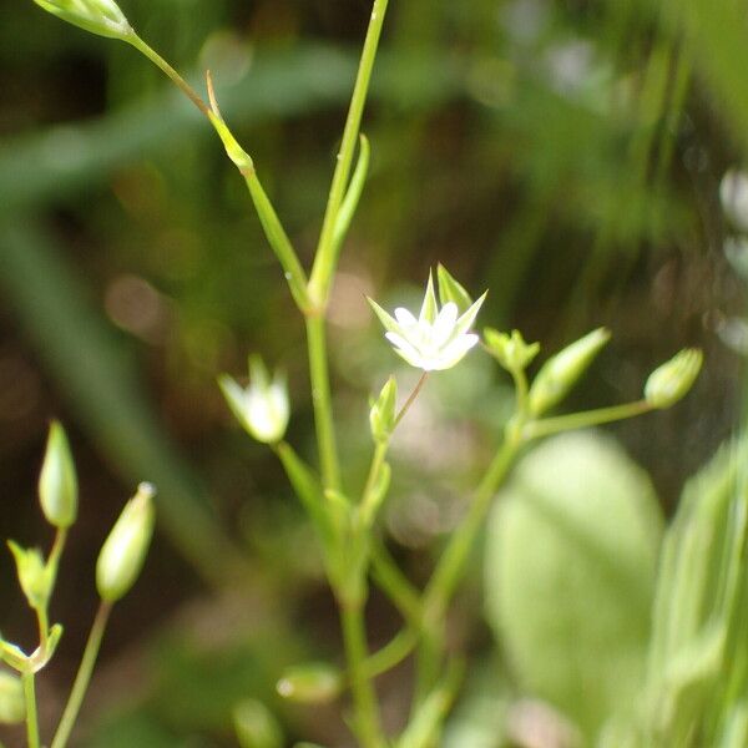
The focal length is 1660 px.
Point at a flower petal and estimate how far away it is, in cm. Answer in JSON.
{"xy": [455, 350], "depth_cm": 9.0}
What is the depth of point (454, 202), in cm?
19.7
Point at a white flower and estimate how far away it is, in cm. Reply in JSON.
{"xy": [430, 332], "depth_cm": 9.2}
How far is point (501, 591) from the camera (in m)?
0.146
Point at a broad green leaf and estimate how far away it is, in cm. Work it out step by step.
Location: (576, 575)
Endpoints: (574, 435), (589, 737)
Span in pixels = sqrt((589 - 574)^2 + (737 - 435)^2) = 302 px
Real span: about 2.6 cm
Distance from the camera = focal length * real span / span in pixels = 1660 * 2.6 / 302 = 14.3 cm
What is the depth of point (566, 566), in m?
0.144
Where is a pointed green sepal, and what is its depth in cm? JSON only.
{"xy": [429, 303], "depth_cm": 9.1}
